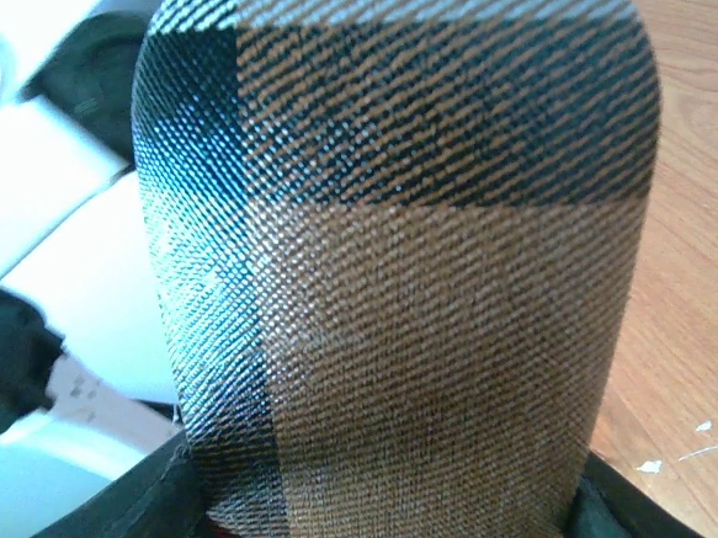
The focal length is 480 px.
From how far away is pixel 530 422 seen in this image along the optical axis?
0.062 metres

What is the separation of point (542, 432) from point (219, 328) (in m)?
0.044

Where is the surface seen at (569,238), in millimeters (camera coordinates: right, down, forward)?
(24, -3, 54)

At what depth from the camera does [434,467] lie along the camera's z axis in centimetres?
6.4

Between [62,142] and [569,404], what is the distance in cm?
24.8

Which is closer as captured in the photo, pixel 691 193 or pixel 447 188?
pixel 447 188

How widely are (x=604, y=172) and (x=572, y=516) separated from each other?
5.0cm

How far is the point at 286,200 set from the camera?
55mm

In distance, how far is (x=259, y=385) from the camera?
0.063 metres

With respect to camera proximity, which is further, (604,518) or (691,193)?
(691,193)

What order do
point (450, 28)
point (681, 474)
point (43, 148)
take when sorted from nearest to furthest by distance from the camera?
point (450, 28) < point (43, 148) < point (681, 474)

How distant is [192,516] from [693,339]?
0.301m

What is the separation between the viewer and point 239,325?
61mm

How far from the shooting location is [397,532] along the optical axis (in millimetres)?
68

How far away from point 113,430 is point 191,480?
0.381 metres

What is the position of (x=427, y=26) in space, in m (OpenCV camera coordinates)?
(0.007, -0.025, 0.050)

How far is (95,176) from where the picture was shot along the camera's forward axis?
0.789ft

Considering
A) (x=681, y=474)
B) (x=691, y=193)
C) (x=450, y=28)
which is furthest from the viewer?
(x=691, y=193)

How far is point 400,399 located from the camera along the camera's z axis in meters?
0.061

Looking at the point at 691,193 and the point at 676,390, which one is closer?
the point at 676,390

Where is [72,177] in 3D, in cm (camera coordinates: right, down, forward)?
(-14.2, -4.5, 24.0)

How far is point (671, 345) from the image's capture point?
28.4 centimetres

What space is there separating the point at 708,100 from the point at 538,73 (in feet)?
1.139
